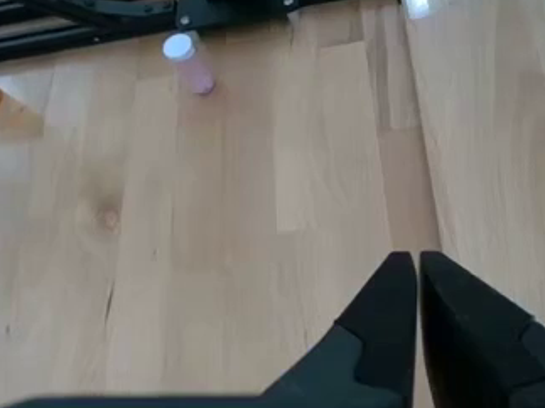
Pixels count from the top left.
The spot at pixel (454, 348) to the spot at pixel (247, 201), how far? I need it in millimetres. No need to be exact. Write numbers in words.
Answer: four hundred fifteen millimetres
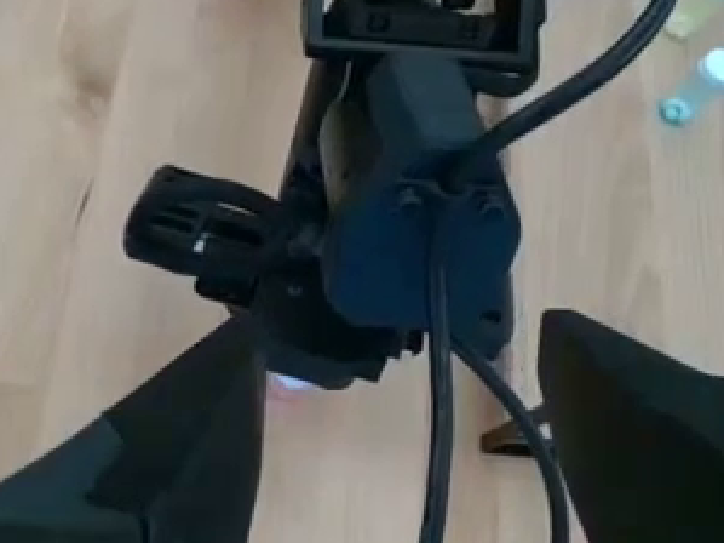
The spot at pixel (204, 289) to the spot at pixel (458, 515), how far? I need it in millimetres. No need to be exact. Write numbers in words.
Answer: two hundred thirty-eight millimetres
